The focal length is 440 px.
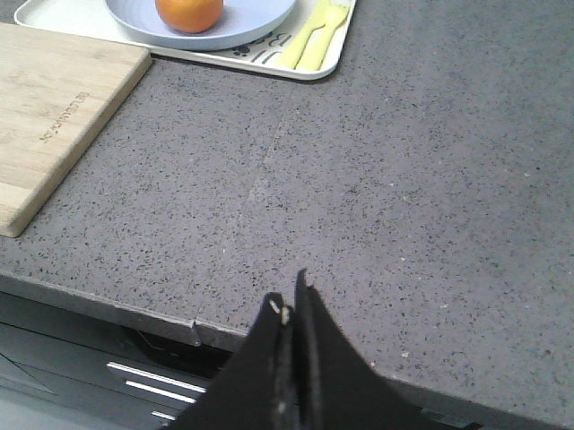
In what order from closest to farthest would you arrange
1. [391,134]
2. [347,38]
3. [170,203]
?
[170,203] → [391,134] → [347,38]

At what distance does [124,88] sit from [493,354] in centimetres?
38.9

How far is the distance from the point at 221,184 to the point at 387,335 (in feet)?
0.59

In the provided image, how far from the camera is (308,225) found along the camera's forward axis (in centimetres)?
35.3

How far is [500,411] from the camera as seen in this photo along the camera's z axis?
0.893 feet

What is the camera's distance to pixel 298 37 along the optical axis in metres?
0.50

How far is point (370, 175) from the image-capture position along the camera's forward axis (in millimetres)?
387

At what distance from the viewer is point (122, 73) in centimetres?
44.0

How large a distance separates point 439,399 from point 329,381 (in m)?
0.25

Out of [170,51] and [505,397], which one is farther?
[170,51]

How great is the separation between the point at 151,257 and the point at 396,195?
8.06 inches

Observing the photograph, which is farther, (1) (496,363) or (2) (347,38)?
(2) (347,38)

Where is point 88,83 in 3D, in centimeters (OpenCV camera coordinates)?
(-19.0, -11.7, 43.2)

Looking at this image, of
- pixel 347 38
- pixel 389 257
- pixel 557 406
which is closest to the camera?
pixel 557 406

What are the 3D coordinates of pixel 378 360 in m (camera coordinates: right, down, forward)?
(0.061, 0.101, 0.288)

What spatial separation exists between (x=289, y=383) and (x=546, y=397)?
0.848ft

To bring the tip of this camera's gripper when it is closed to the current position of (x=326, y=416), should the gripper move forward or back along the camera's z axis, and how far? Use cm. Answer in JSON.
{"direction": "back", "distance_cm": 5.3}

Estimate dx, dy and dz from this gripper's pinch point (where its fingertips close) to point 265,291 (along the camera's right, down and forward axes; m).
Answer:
(-0.016, 0.031, 0.200)

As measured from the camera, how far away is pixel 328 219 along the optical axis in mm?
357

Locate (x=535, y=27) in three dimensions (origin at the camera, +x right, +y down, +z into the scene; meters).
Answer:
(0.304, -0.214, 0.538)

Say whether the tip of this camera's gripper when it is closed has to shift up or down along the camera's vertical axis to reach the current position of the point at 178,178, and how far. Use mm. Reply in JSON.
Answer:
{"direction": "up", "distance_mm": 54}

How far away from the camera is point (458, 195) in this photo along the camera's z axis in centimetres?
37.5

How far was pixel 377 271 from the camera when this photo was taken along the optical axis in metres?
0.33

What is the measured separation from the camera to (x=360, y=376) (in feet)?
0.24

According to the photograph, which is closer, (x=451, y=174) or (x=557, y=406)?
(x=557, y=406)

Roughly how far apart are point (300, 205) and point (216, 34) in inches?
10.06

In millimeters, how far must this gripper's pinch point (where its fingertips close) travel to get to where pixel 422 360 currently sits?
205
